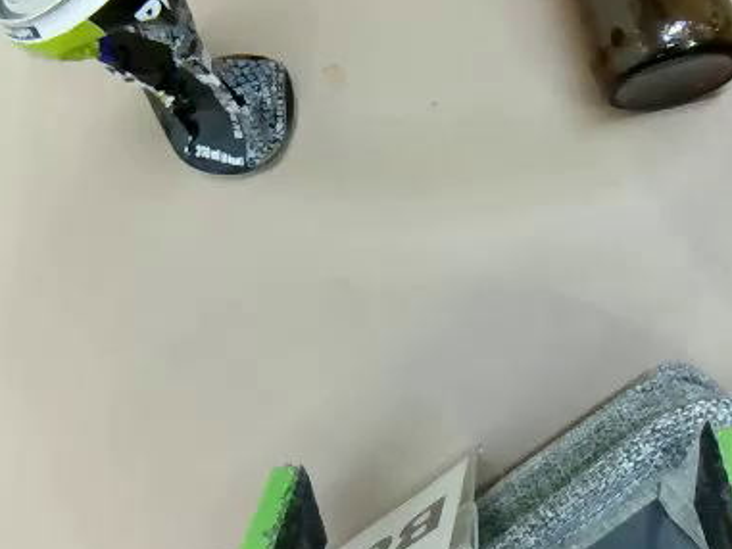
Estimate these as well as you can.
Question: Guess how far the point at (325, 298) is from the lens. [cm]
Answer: Approximately 26.7 centimeters

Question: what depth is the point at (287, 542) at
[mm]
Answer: Approximately 118 millimeters

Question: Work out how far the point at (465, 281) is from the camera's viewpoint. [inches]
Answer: Approximately 9.9 inches

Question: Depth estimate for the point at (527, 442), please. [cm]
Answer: Approximately 24.0 centimeters

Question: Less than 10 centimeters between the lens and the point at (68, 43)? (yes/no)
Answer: No

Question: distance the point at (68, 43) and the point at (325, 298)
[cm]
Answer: Approximately 13.6 centimeters

